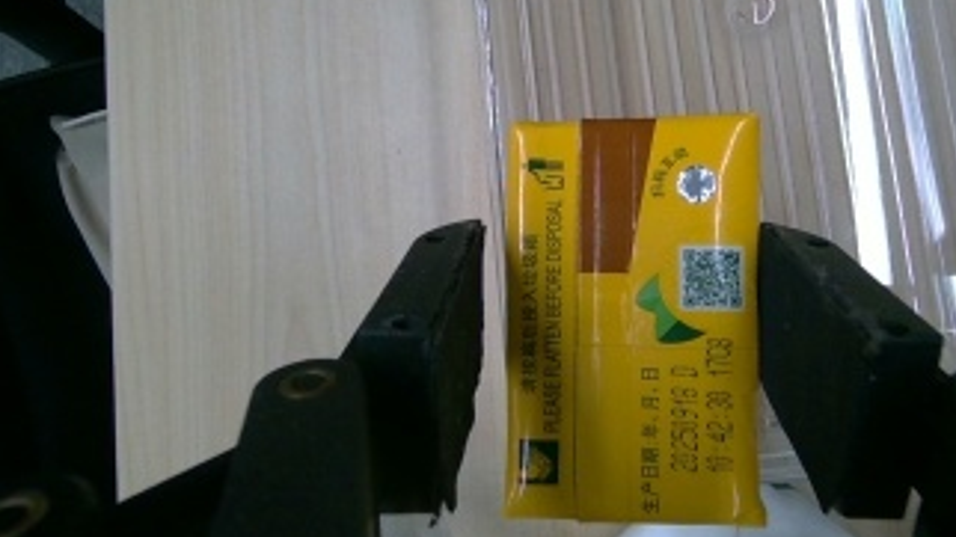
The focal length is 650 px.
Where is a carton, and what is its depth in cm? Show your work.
Location: (636, 313)
Edges: (635, 120), (635, 523)
Apparent size = 523 - 120 = 403 px
Physical size ≈ 5.3 cm
Distance = focal length × physical size / apparent size = 650 × 5.3 / 403 = 8.5 cm
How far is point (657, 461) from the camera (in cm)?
8.3
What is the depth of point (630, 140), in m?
0.088
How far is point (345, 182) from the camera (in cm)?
22.6
